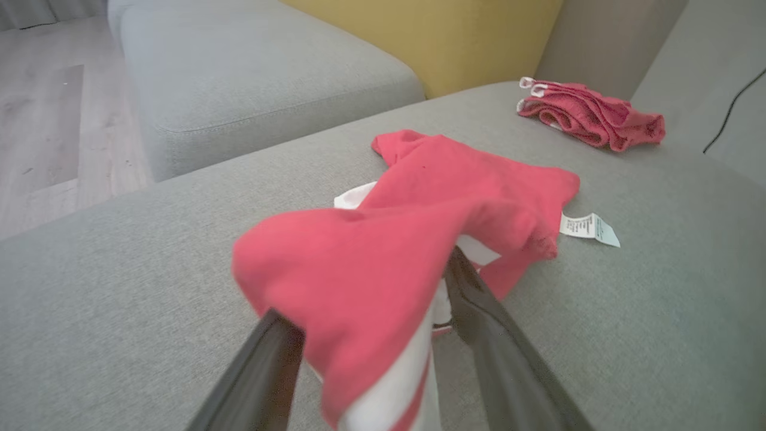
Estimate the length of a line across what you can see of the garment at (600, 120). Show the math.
True span: about 19.1 cm
Opposite edges: (530, 94), (660, 142)
Span in the image = sqrt((660 - 530)^2 + (142 - 94)^2) = 139 px
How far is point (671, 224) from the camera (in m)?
0.290
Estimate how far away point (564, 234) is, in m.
0.262
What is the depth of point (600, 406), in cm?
17.3
